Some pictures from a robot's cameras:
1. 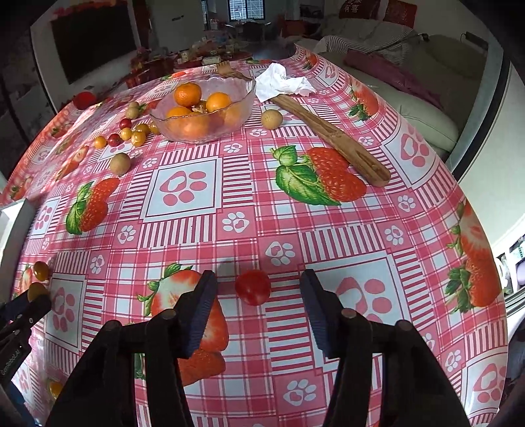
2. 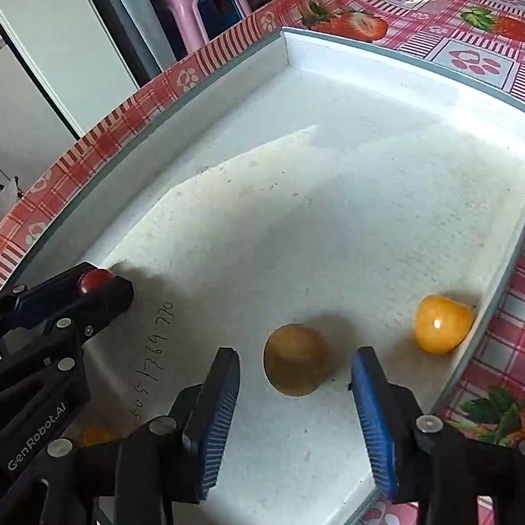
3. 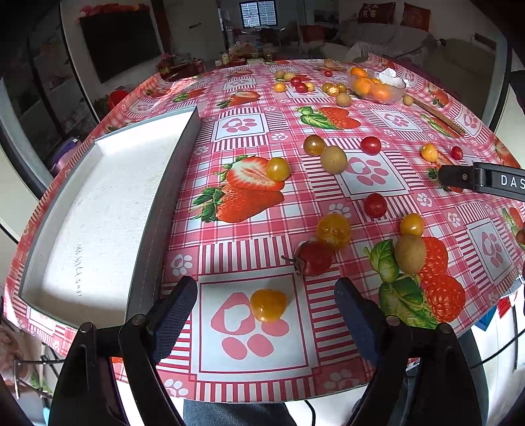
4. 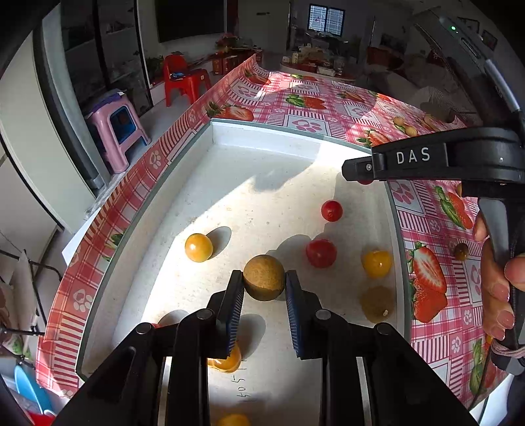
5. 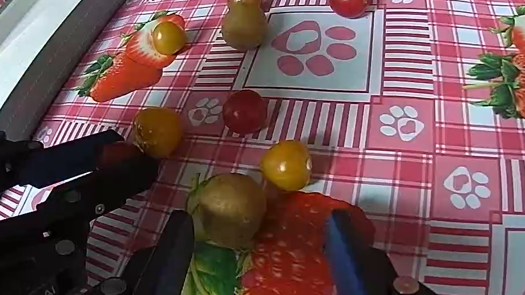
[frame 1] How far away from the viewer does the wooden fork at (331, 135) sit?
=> 0.197 metres
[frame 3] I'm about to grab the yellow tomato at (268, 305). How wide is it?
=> 0.021 metres
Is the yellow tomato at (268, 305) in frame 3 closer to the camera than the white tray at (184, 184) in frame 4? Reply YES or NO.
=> YES
